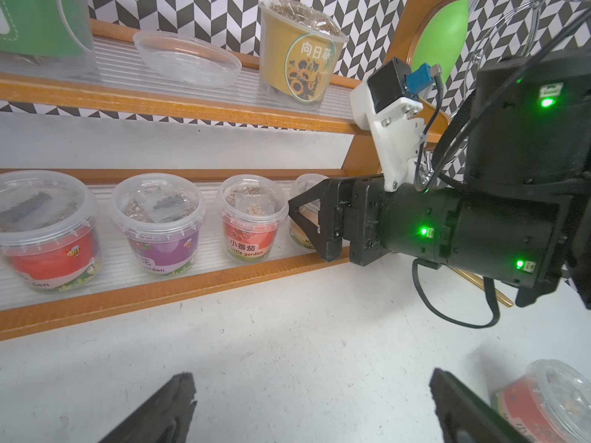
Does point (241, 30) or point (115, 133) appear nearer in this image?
point (115, 133)

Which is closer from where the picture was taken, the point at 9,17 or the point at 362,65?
the point at 9,17

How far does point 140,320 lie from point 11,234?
0.104m

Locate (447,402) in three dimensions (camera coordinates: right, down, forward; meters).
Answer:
(0.046, 0.051, 0.071)

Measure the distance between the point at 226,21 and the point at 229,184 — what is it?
1.140 ft

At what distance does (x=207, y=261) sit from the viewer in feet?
0.876

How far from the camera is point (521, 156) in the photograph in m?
0.133

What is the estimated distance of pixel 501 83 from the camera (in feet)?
0.426

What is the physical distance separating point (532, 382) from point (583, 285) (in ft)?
0.464

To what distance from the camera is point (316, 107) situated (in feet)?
0.817

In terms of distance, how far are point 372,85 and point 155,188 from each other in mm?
204

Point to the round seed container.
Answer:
[307, 183]

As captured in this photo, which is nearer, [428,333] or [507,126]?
[507,126]

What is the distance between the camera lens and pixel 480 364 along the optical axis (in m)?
0.275

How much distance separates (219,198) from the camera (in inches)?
9.27

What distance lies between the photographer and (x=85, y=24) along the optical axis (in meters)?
0.159

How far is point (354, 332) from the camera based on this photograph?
264 mm

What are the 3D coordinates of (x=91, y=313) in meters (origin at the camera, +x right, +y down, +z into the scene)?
(-0.161, 0.069, 0.194)
